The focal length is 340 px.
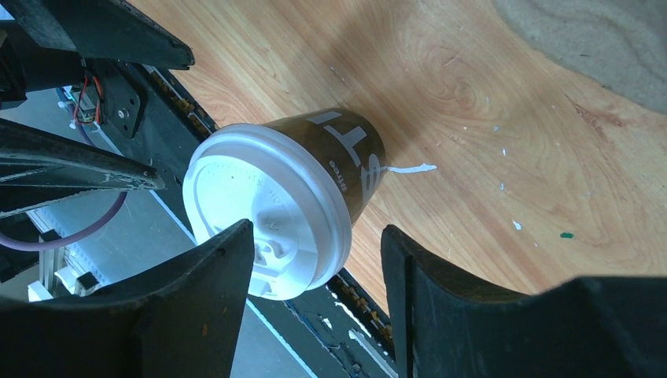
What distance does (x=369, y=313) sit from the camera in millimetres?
320

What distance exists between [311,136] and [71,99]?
40.3cm

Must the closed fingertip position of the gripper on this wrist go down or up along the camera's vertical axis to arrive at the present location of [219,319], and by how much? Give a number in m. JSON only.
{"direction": "down", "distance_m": 0.022}

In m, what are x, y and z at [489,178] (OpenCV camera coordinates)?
(0.094, -0.005, 0.197)

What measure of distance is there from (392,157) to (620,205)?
0.123 meters

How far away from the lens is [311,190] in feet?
0.442

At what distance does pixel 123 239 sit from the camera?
1.646ft

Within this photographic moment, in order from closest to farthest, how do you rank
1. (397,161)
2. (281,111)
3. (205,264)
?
(205,264)
(397,161)
(281,111)

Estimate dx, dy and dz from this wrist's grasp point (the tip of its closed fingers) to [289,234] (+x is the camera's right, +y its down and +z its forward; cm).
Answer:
(-1.1, 0.2, -0.6)

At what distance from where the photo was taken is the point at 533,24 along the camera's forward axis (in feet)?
0.518

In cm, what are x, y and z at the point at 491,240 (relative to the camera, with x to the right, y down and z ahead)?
(10.2, 3.4, 21.3)

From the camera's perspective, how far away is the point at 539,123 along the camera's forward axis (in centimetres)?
17.3

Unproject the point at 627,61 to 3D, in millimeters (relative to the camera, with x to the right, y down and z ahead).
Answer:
(130, -55, 146)

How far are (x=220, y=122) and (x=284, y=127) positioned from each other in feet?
0.522

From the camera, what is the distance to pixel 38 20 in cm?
14.5

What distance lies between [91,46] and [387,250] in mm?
163

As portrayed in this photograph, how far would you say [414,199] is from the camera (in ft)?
0.750

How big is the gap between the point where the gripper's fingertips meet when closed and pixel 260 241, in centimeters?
2.7

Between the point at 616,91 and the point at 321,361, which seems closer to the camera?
the point at 616,91

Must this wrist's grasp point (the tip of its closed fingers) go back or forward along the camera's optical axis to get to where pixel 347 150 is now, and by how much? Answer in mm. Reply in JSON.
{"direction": "forward", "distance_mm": 22}

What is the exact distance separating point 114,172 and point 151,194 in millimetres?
301

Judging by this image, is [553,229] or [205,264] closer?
[205,264]

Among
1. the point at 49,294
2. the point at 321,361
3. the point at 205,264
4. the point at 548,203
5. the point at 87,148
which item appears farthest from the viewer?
the point at 49,294

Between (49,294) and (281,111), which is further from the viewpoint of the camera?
(49,294)

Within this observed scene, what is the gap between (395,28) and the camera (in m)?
0.190

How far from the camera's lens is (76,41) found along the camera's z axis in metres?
0.154

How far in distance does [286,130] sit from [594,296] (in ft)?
0.438
